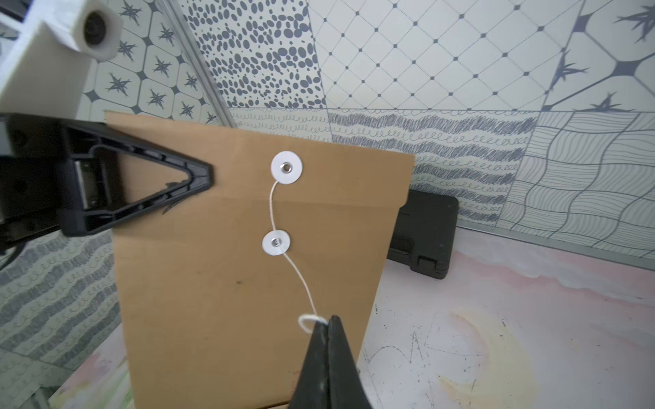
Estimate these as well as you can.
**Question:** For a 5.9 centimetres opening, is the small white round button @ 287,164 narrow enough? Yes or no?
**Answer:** yes

